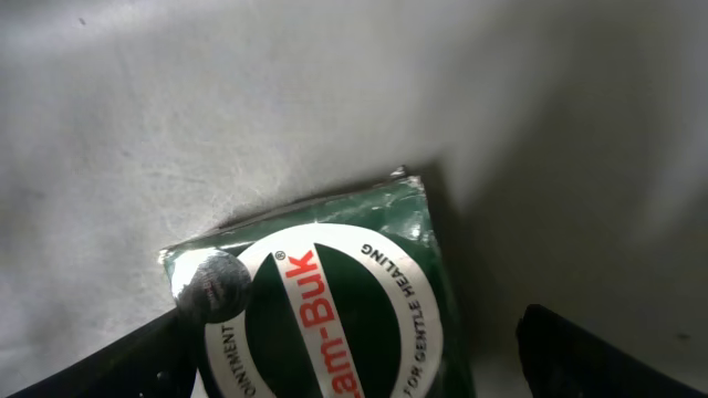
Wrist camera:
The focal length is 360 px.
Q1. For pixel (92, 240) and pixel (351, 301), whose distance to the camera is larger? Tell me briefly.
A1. Pixel (92, 240), it's more distant.

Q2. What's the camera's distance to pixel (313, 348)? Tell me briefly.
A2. Roughly 0.083 meters.

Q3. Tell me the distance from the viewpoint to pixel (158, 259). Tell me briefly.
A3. About 0.103 meters from the camera.

